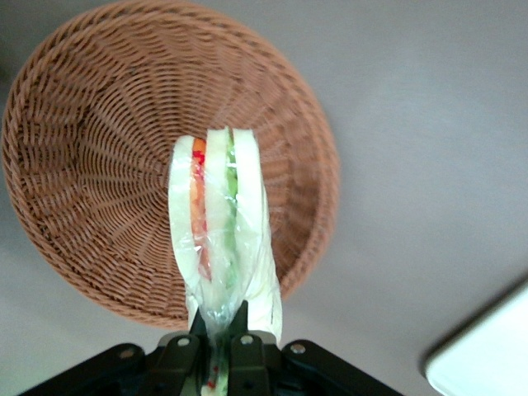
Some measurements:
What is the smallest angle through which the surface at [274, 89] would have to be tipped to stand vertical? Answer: About 28°
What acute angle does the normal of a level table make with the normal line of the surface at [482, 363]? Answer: About 1°
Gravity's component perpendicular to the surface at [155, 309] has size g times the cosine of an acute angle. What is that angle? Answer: About 57°
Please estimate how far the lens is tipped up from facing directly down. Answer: About 19°
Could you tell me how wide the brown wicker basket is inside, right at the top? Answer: About 26.7 cm
